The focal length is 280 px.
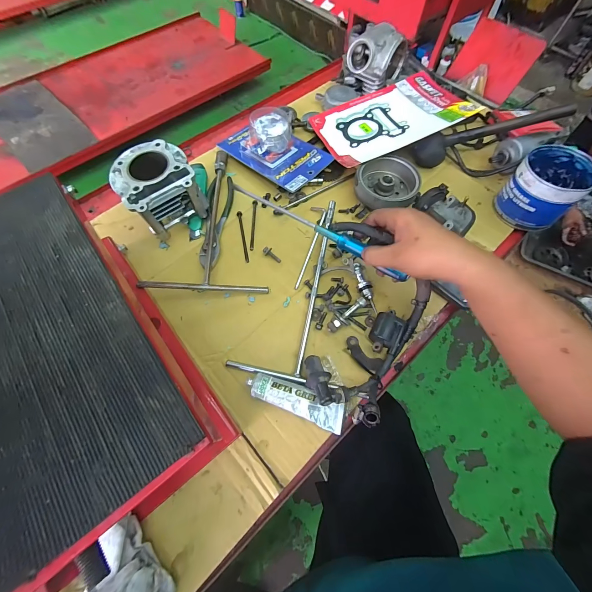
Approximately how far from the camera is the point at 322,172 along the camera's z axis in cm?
53.6

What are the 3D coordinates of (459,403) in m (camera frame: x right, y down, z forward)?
(0.593, 0.387, 1.026)

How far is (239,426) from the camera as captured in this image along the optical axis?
359 mm

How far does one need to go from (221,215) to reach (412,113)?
0.43 metres

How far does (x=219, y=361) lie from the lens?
1.298ft

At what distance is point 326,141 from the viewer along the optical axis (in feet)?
1.81

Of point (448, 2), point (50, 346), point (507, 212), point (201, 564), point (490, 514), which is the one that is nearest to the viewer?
point (50, 346)

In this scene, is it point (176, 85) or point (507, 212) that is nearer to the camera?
point (507, 212)

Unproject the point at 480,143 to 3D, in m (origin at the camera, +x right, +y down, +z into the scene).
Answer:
(0.378, -0.313, 0.566)

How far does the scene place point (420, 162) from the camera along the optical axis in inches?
21.27

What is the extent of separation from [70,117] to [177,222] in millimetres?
1534

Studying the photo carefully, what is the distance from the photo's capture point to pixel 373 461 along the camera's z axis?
0.53 m

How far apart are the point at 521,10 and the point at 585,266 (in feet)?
6.11

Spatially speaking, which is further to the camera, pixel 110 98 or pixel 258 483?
pixel 110 98

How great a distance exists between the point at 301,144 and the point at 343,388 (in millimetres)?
467

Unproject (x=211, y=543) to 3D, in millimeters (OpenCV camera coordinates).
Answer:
(-93, 274, 314)

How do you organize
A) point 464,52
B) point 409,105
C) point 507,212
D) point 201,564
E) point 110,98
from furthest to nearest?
1. point 110,98
2. point 464,52
3. point 409,105
4. point 507,212
5. point 201,564

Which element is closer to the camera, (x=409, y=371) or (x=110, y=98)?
(x=409, y=371)

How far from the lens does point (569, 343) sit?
27.2cm

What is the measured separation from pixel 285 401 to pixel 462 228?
389 millimetres

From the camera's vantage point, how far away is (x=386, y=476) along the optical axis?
51.9cm

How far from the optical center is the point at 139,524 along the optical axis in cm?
31.0

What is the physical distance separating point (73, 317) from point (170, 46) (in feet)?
7.36
